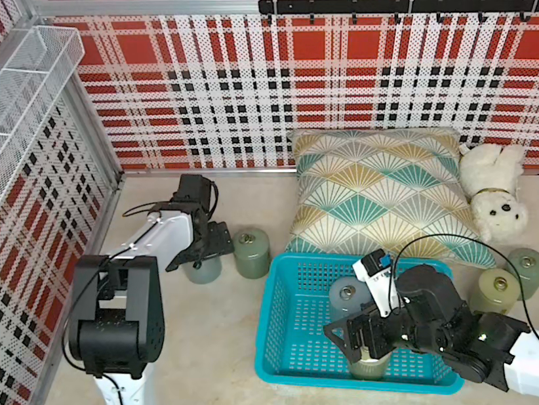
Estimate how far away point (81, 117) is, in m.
1.096
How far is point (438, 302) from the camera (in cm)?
58.3
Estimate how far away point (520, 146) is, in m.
1.227
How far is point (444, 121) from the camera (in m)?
1.185
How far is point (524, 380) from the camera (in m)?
0.536
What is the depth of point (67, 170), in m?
1.081
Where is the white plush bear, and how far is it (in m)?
(491, 176), 1.103 m
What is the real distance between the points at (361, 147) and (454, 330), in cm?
55.3
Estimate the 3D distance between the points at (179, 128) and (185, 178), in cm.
40.2
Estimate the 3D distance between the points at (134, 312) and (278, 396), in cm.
41.9
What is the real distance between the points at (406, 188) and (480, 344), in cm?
46.1
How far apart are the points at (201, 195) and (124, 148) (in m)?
0.499
